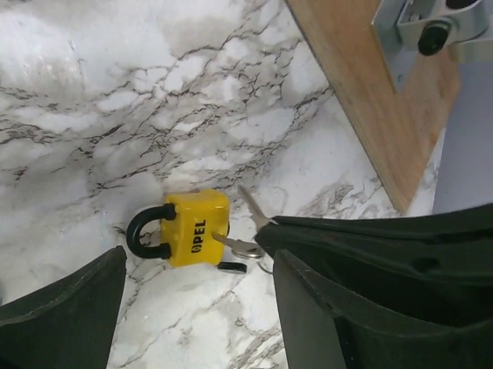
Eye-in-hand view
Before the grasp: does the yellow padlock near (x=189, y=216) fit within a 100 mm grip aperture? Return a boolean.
True
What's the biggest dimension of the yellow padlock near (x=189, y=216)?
Approx. 63 mm
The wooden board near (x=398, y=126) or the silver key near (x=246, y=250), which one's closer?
The silver key
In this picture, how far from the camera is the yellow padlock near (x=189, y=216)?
Approx. 206 mm
